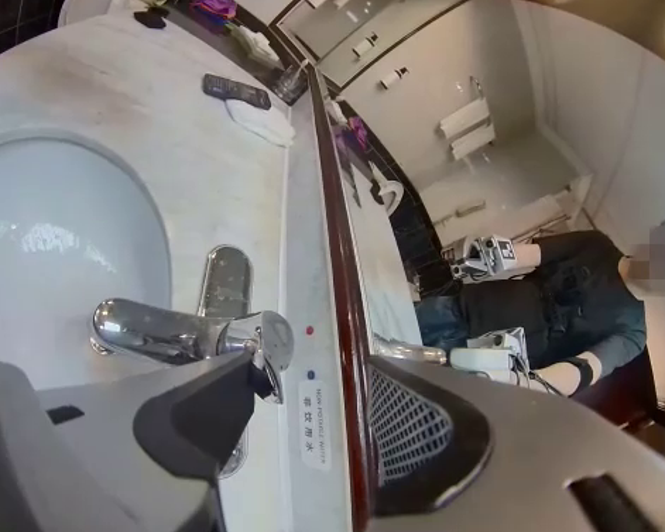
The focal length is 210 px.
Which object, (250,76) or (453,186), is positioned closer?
(250,76)

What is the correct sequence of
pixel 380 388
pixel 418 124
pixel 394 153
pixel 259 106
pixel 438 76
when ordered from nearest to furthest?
1. pixel 380 388
2. pixel 259 106
3. pixel 438 76
4. pixel 418 124
5. pixel 394 153

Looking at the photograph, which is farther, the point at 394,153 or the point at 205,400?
the point at 394,153

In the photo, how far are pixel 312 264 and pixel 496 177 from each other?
181.4 cm

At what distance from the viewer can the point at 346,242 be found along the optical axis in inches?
10.68

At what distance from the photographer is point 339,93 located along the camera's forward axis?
1.023m

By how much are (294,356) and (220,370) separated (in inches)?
7.86

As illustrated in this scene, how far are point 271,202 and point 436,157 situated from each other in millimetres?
1582

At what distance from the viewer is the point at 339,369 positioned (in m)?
0.214

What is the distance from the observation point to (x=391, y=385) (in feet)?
0.264

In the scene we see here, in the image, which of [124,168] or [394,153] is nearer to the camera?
[124,168]

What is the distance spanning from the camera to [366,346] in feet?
0.696

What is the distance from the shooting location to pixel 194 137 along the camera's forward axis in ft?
0.904

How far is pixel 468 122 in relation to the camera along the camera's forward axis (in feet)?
3.675

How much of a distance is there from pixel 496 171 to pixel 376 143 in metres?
0.988

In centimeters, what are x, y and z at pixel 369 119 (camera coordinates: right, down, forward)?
(25.3, -93.4, 118.0)

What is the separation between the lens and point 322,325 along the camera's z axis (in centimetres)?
25.0

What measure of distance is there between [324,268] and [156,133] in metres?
0.327

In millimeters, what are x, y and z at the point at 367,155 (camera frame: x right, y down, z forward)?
(267, -789, 1416)

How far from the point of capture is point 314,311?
0.873 feet

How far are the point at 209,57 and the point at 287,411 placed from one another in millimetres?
816

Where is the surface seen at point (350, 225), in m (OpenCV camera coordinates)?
(0.025, -0.054, 0.281)

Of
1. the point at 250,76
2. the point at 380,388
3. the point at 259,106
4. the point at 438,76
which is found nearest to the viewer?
the point at 380,388
